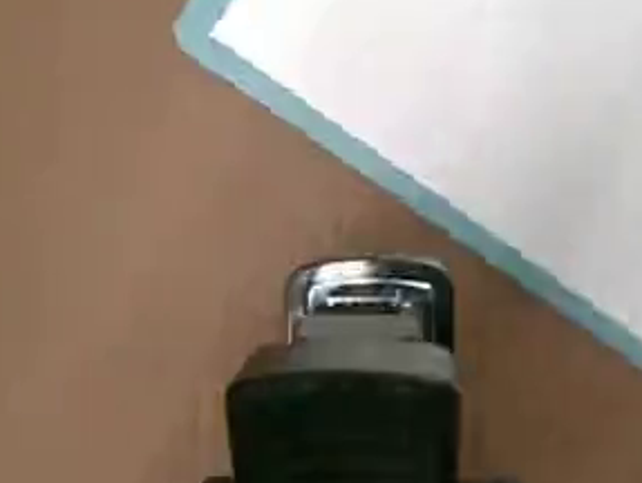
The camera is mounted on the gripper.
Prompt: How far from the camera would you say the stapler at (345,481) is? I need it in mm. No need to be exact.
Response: The depth at the stapler at (345,481) is 115 mm.

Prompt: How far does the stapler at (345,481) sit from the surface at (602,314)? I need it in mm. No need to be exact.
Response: The vector from the surface at (602,314) to the stapler at (345,481) has a length of 220 mm.

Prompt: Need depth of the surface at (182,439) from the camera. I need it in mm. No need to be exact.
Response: The surface at (182,439) sits 324 mm from the camera.

